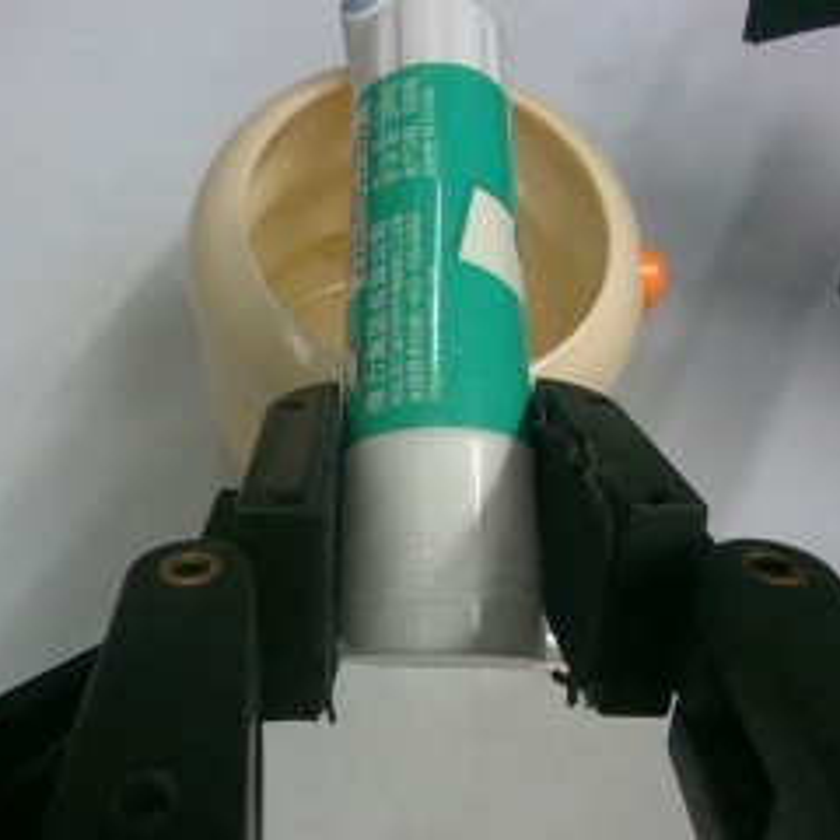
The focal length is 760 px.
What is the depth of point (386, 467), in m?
0.091
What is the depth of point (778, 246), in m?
0.292
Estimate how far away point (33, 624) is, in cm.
21.5
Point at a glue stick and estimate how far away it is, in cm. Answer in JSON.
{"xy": [439, 540], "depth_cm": 8.8}
